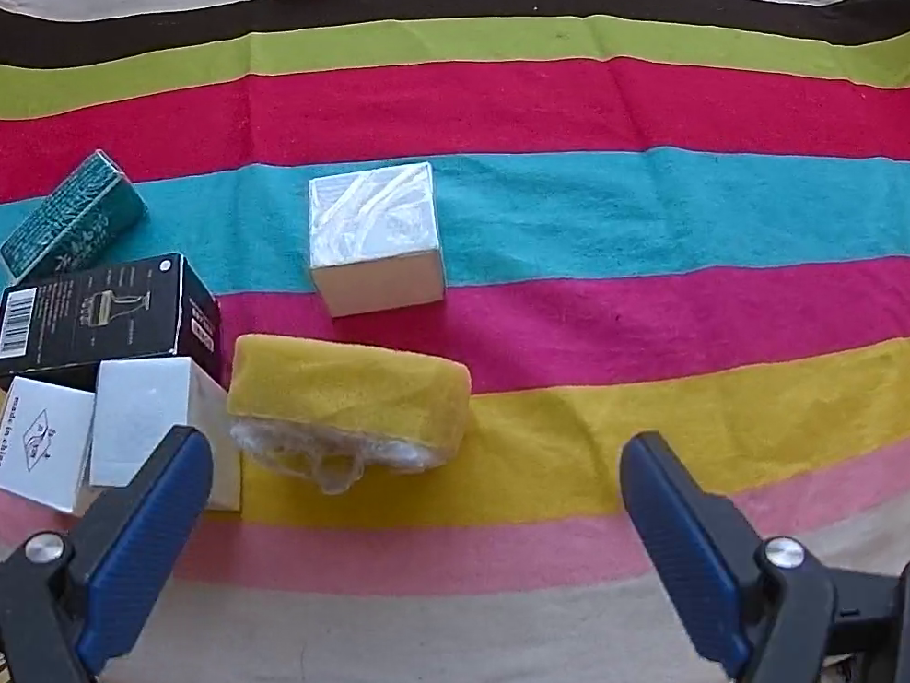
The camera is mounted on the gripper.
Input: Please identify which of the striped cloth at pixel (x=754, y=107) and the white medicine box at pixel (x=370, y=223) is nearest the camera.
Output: The white medicine box
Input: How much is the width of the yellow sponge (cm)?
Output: 6.3 centimeters
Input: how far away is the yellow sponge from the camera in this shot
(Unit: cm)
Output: 14.0 centimeters
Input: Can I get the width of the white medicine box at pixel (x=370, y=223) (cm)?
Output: 4.2 centimeters
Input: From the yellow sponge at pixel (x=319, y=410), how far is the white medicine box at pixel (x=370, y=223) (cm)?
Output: 6.9 centimeters
